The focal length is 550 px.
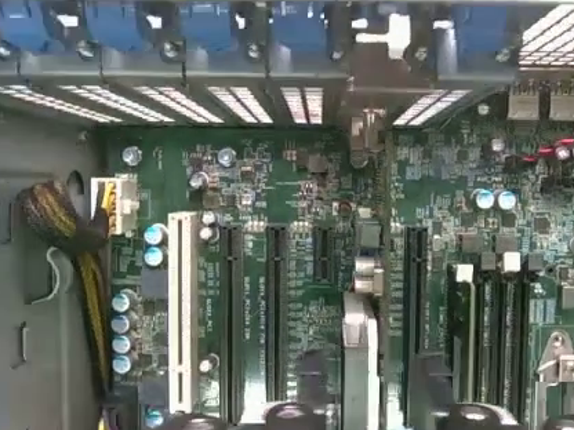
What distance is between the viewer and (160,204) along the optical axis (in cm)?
24.8

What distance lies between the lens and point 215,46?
0.127 m

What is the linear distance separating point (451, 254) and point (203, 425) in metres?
0.167

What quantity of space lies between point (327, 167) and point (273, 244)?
0.042 metres

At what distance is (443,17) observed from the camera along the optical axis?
0.121 m

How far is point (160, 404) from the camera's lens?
24.7 centimetres

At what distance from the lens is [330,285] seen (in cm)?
24.4

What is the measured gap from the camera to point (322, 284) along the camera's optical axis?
24.4 cm

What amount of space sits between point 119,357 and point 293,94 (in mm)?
150

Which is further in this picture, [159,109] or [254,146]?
[254,146]

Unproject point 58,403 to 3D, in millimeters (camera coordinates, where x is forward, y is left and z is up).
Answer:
(222, 89, -74)

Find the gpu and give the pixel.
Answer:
(360, 405)

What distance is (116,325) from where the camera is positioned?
24.4cm

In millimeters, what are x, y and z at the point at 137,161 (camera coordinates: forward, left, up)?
(247, 66, 24)

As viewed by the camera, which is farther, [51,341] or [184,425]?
[51,341]

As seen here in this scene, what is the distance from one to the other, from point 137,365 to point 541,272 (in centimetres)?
18.7

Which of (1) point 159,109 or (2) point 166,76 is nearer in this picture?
(2) point 166,76

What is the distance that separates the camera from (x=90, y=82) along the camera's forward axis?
0.479 feet
